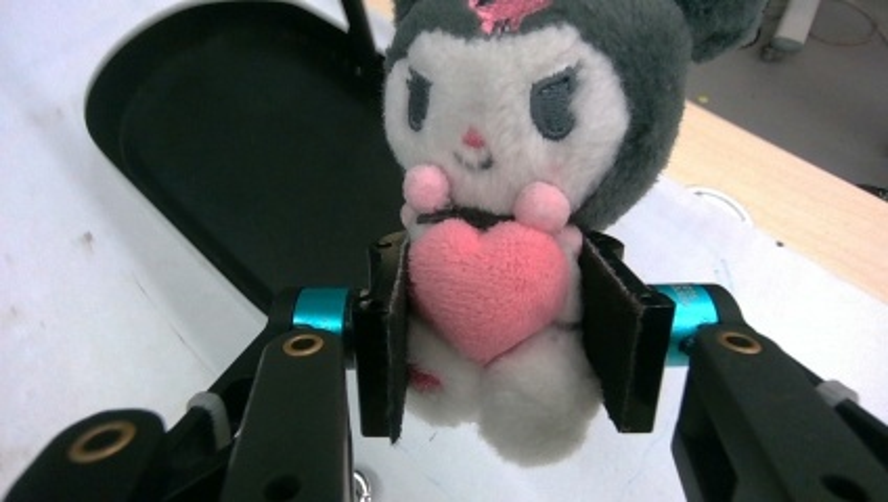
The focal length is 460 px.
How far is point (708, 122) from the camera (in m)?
0.303
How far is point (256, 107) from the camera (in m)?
0.299
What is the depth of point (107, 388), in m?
0.219
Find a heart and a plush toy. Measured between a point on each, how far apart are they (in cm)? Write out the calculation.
Heart: pixel (489, 277), depth ≈ 8.5 cm
Plush toy: pixel (535, 84), depth ≈ 8.4 cm
Offset across the image ≈ 3.7 cm
Depth offset = 8.5 − 8.4 = 0.1 cm
Straight-line distance = √(offset across the image² + depth offset²) = √(3.7² + 0.1²) = 3.7 cm
